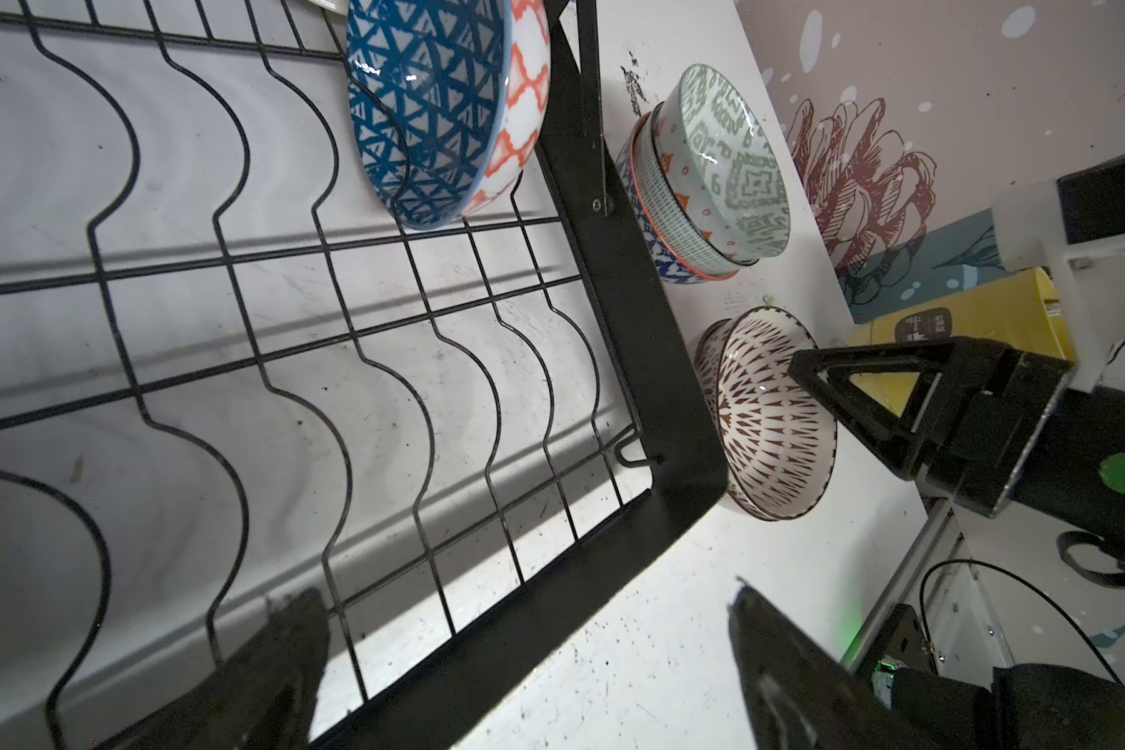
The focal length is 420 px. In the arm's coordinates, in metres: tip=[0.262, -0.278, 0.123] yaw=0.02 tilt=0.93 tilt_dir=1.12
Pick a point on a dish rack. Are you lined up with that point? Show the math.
Dish rack: at (260, 397)
Going straight down, the gripper lands at: (392, 567)
Offset right in the picture: about -0.059 m
Offset up in the picture: about 0.060 m
Picture right, in the arm's axes = (cos(yaw), sin(yaw)) = (cos(0.02), sin(0.02)) = (1.000, 0.020)
Picture up, in the arm's axes = (-sin(yaw), cos(yaw)) = (-0.020, 1.000)
Move = offset right * picture right + offset up * picture up = -0.059 * (1.000, 0.020) + 0.060 * (-0.020, 1.000) = (-0.060, 0.059) m
Goal = tip + move = (0.262, -0.278) + (-0.060, 0.059) = (0.202, -0.219) m
Length of the move = sqrt((-0.060)^2 + 0.059^2) = 0.084 m
Lined up (within 0.02 m)? 0.084 >= 0.02, so no
